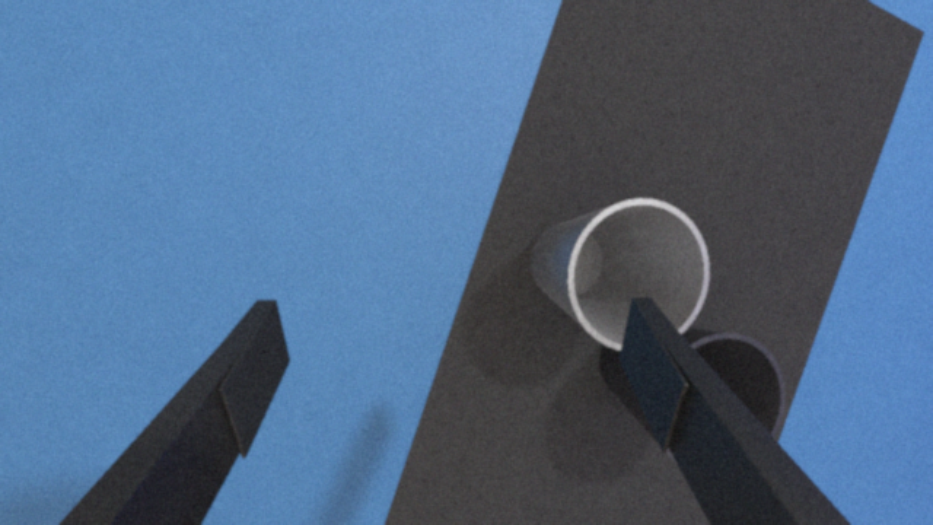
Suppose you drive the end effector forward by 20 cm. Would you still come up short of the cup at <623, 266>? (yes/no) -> No
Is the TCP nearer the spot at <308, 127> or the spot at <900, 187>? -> The spot at <308, 127>
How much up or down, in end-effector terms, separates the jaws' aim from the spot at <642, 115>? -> 1.9 cm up
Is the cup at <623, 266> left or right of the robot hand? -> Right
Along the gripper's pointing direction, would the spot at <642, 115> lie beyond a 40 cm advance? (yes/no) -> No
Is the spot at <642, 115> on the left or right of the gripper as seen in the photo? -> Right
